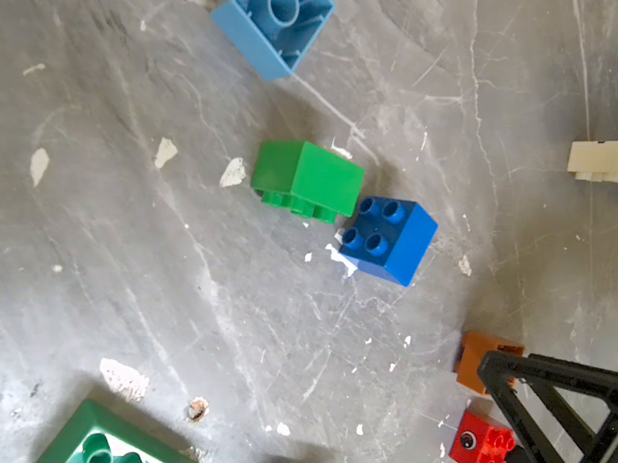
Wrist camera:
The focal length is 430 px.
Give the true size of the green brick @ [304, 179] along its longest axis. Use cm. Round it. Format: JSON Answer: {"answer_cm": 4}
Work out how far the green brick @ [304, 179] is from the blue square brick @ [275, 9]. Use cm. Round it. Format: JSON Answer: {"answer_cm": 6}
I'd like the distance from the camera to the green brick @ [304, 179]. Use cm. Round it. Format: JSON Answer: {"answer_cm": 16}
